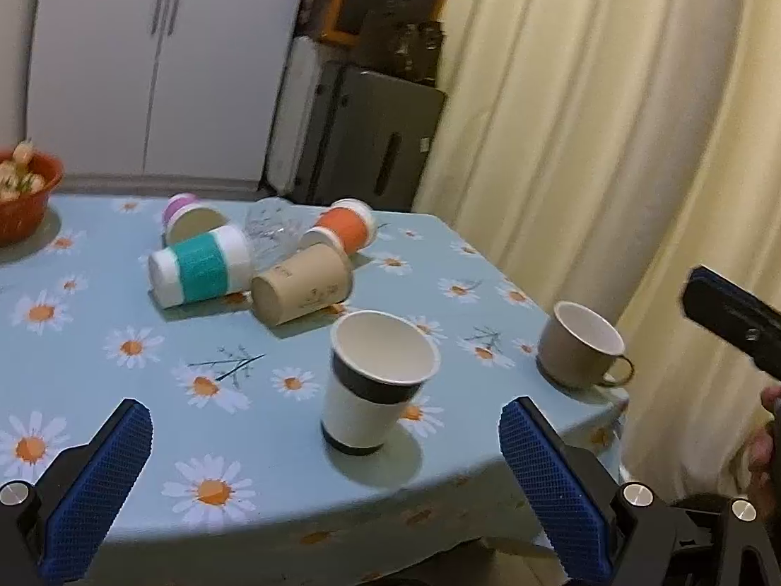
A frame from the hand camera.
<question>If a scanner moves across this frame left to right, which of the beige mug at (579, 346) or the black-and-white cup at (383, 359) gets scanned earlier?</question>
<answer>the black-and-white cup</answer>
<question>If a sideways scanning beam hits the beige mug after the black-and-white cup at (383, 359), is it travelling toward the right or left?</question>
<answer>right</answer>
